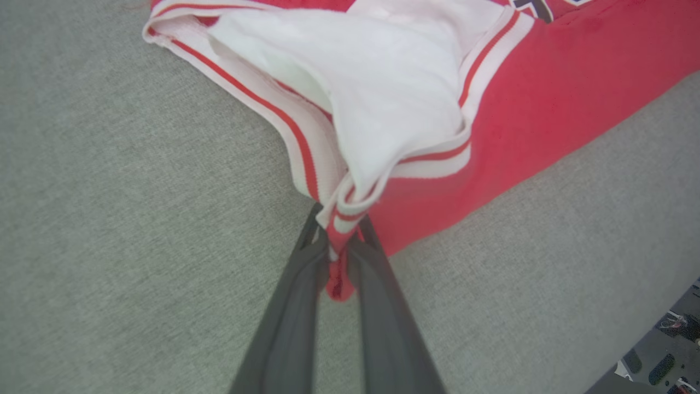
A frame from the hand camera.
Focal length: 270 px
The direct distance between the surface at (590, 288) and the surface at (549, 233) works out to five centimetres.
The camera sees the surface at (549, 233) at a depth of fifteen centimetres.
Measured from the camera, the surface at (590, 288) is fifteen centimetres away.
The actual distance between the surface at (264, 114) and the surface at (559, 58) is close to seventeen centimetres.
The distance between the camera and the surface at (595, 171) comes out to sixteen centimetres.
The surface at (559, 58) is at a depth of fifteen centimetres.
